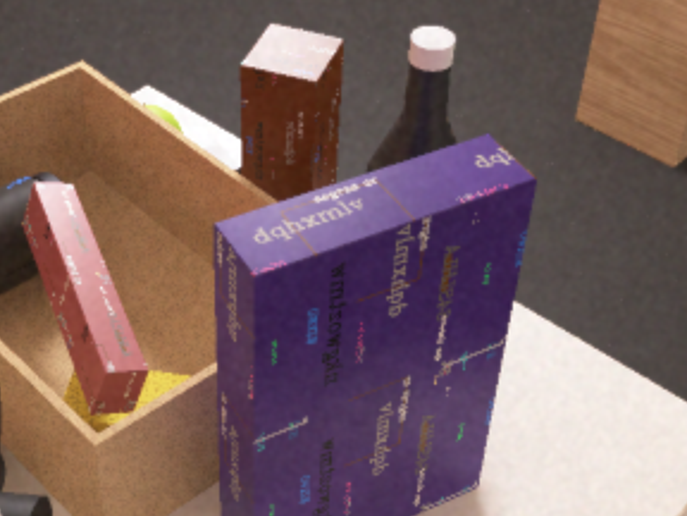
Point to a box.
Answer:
(363, 349)

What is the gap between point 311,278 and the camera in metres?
0.735

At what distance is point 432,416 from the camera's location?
88.9 cm

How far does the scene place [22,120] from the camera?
3.788ft

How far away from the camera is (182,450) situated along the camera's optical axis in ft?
3.008

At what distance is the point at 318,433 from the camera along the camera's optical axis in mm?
831

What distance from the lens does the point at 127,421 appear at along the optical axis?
85.7cm

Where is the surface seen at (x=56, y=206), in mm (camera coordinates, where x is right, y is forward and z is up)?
(-231, 1034, 41)

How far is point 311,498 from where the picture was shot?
872 mm

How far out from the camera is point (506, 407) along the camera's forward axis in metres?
1.047
